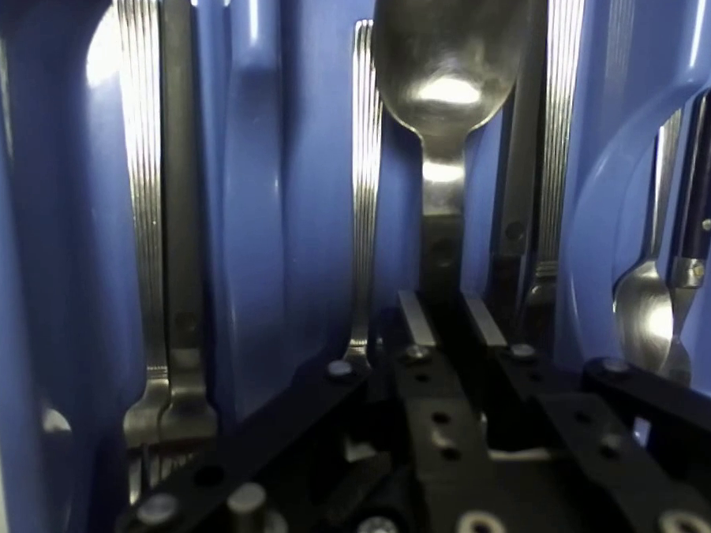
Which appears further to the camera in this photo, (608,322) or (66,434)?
(608,322)

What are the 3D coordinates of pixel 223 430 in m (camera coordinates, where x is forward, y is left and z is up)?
(0.194, 0.048, -0.060)

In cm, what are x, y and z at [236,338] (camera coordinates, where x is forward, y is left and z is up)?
(18.4, 4.1, -2.5)

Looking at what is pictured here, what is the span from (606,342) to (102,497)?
0.194 meters

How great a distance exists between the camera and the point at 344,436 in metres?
0.116

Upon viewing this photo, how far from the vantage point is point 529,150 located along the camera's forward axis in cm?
20.0

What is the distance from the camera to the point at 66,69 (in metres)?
0.157

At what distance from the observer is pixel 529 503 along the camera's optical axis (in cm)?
8.4

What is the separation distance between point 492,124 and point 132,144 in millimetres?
125

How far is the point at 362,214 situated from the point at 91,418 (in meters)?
0.115

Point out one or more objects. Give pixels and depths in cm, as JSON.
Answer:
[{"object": "riveted dark-handled utensil", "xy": [705, 173], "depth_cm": 21.8}, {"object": "large spoon", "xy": [450, 71], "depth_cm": 15.6}, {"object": "small spoon", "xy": [641, 316], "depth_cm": 22.7}, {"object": "dark-handled fork", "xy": [181, 221], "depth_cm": 17.2}, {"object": "ribbed fork", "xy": [147, 221], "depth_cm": 17.2}]

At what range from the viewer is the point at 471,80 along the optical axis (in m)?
0.157

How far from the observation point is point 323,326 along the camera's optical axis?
197mm

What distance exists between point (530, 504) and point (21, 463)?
135mm

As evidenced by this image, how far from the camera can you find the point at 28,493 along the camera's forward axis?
14.7 cm

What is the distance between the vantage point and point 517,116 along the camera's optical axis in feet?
0.641

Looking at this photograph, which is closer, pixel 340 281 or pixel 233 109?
pixel 233 109

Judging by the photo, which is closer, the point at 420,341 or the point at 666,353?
the point at 420,341
